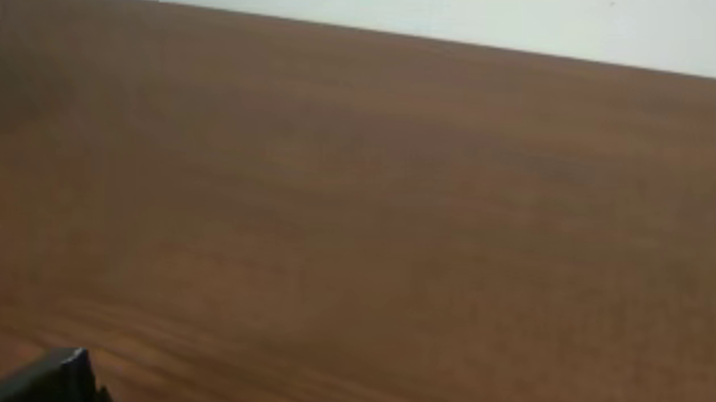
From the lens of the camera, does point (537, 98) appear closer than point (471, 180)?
No

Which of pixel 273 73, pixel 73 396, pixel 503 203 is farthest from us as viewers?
pixel 273 73

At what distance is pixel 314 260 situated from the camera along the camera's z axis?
0.405m

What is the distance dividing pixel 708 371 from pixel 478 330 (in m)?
0.104

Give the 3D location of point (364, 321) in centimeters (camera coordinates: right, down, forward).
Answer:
(0.5, 5.7, 36.4)

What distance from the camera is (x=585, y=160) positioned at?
47.3 cm

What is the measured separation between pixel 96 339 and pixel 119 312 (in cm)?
1.9

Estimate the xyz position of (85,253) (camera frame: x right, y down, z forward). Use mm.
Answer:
(-144, 26, 421)

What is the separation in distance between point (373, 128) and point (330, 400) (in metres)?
0.238

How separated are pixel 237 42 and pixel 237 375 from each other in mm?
388

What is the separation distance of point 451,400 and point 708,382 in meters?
0.113

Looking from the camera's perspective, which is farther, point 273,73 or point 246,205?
point 273,73

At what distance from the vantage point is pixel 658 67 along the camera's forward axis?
1.893 feet

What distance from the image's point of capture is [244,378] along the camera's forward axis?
341 millimetres

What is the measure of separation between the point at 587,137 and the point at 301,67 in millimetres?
245

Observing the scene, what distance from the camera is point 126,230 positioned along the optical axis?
1.432 ft

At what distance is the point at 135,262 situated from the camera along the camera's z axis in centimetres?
41.3

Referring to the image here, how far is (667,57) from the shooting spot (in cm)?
57.0

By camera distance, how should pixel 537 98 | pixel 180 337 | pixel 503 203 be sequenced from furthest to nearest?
pixel 537 98 → pixel 503 203 → pixel 180 337

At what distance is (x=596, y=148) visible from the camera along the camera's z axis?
1.584ft

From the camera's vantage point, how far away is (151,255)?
0.415 meters

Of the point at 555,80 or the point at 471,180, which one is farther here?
the point at 555,80

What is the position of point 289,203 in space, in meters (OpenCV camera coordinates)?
(-0.039, 0.000, 0.449)
